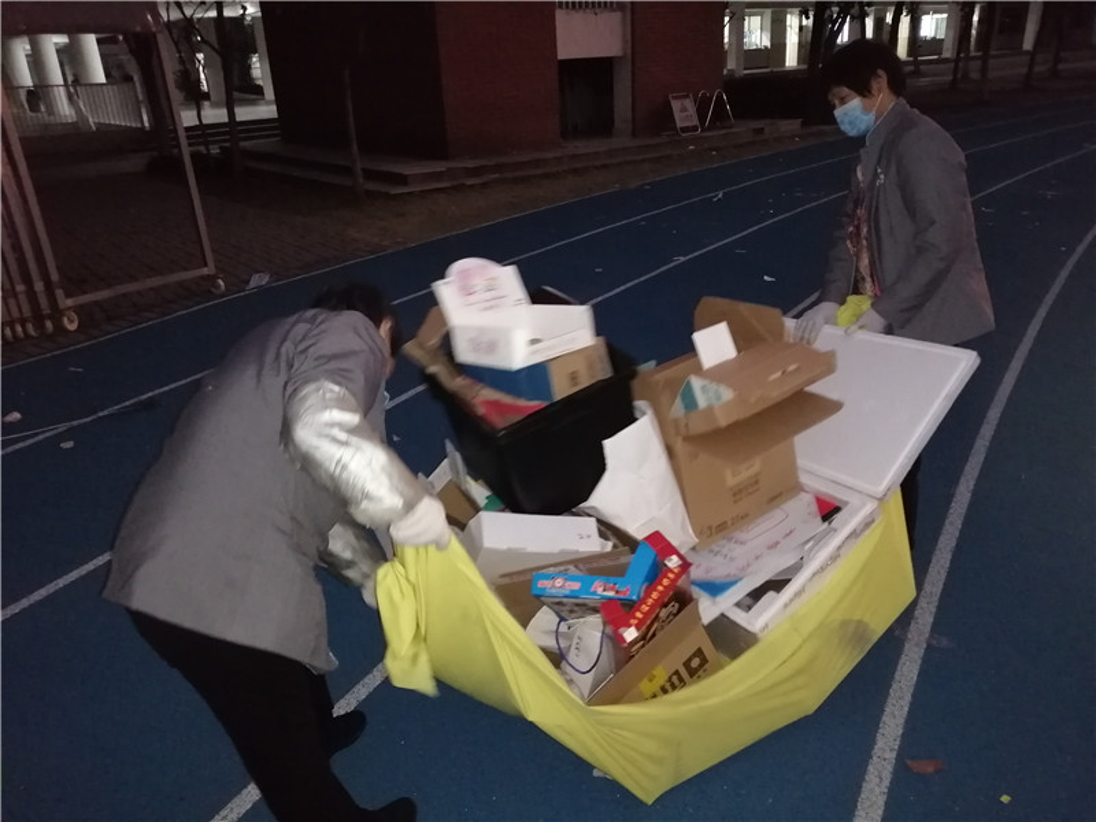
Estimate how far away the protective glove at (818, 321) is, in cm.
232.0
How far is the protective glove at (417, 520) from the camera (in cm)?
169.0
